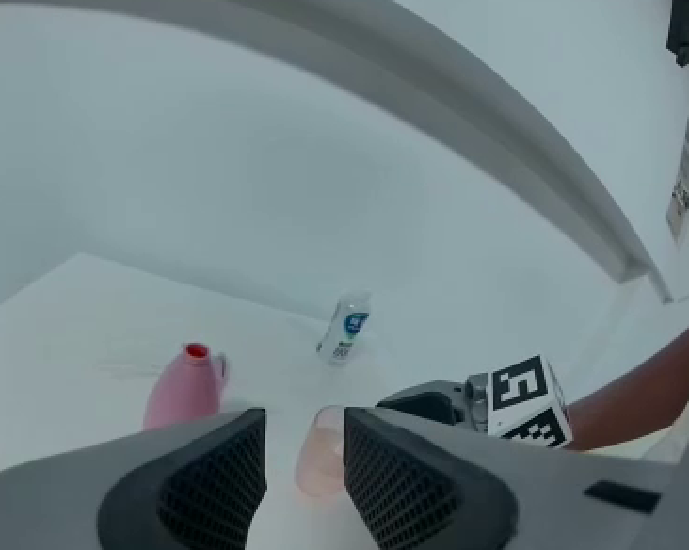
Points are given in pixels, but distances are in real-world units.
Say how far point column 87, row 373 is from point column 153, row 415. Answer: That's roughly 0.165 metres.
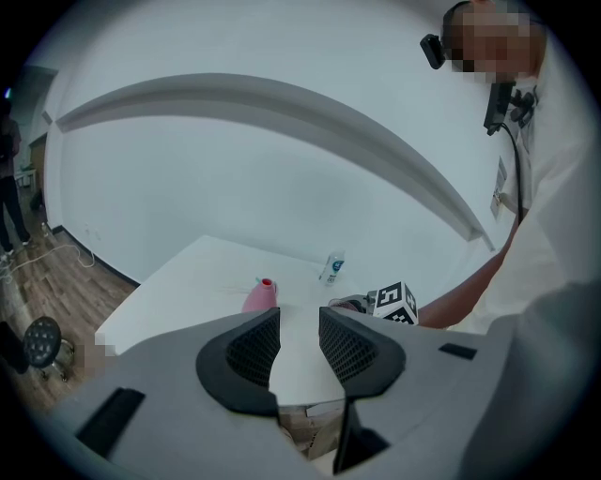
Say how far point column 208, row 239 is from point column 402, row 317. Answer: That's roughly 0.768 metres.
